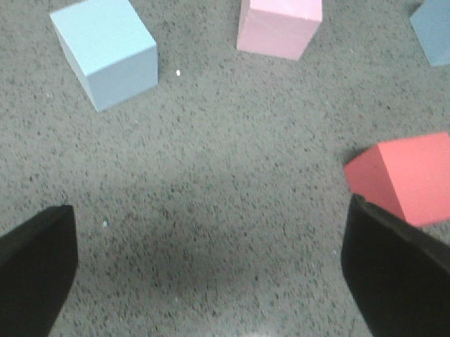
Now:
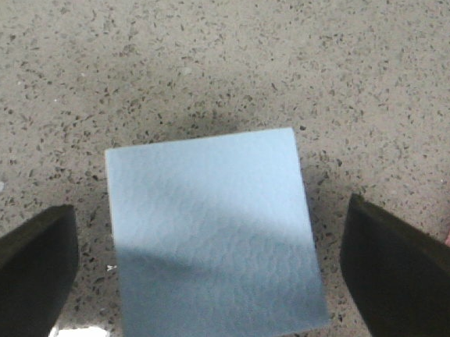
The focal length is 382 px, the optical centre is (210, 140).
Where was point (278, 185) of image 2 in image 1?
[121, 8]
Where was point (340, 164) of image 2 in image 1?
[174, 24]
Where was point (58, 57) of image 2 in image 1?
[18, 22]
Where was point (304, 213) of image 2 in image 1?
[134, 14]
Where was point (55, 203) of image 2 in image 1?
[42, 80]
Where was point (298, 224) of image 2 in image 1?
[133, 18]
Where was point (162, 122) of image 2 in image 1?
hidden
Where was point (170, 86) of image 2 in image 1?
hidden
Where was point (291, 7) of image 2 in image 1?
out of view
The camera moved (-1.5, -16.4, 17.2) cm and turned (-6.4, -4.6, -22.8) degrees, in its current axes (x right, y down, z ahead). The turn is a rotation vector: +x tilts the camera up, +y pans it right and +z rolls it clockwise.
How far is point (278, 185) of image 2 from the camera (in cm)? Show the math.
Match in image 1: (121, 8)
Lens distortion: small
With the camera's turn undone = (121, 8) rotated by (6.4, 4.6, 22.8) degrees = (217, -59)
Parallax in y = -59 - 185 = -244 px
Pixels from centre = -59 - 140 = -199 px
Depth = (focal length × move down - pixels from centre × move ahead) / parallax = (382 × (-16.4) - (-199) × 17.2) / (-244) = (-6264.8 - (-3422.8)) / (-244) = -2842 / (-244) = 11.6 cm
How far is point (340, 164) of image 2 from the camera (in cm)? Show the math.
Match in image 1: (174, 24)
Lens distortion: small
With the camera's turn undone = (174, 24) rotated by (6.4, 4.6, 22.8) degrees = (262, -22)
Parallax in y = -22 - 164 = -186 px
Pixels from centre = -22 - 140 = -162 px
Depth = (focal length × move down - pixels from centre × move ahead) / parallax = (382 × (-16.4) - (-162) × 17.2) / (-186) = (-6264.8 - (-2786.4)) / (-186) = -3478.4 / (-186) = 18.7 cm
